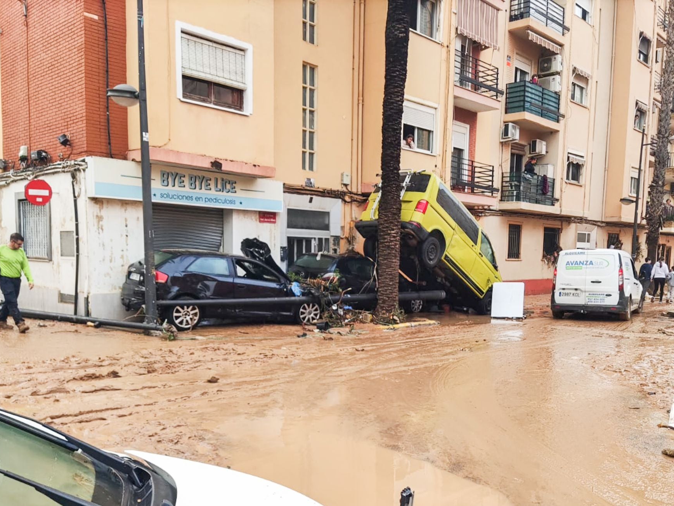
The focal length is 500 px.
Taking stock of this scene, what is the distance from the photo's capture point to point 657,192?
22.5 meters

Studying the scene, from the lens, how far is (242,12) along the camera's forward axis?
1191 cm

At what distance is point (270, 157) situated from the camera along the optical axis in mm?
12764

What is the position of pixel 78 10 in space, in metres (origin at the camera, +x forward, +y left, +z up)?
(10.34, 5.37, 5.03)

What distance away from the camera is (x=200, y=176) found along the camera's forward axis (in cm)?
1172

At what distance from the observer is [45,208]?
11111 millimetres

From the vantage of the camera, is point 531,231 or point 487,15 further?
point 531,231

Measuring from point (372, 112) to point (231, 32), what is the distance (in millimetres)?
5662

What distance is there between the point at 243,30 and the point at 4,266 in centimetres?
741

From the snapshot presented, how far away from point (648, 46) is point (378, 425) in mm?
31761

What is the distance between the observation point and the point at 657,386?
676cm

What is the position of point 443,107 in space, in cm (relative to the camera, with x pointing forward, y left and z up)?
(1727, -367, 500)

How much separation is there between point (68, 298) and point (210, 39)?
21.6 ft

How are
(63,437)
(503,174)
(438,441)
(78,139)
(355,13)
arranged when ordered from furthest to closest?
(503,174) → (355,13) → (78,139) → (438,441) → (63,437)

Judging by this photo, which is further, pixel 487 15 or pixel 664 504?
pixel 487 15

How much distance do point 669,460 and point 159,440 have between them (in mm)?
4474

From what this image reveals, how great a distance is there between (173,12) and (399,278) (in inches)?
325

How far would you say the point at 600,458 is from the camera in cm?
443

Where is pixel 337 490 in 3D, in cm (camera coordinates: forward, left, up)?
(375, -1, -178)

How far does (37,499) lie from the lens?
161 cm

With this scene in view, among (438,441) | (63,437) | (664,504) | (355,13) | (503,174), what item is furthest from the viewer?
(503,174)

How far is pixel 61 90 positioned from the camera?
36.0 ft
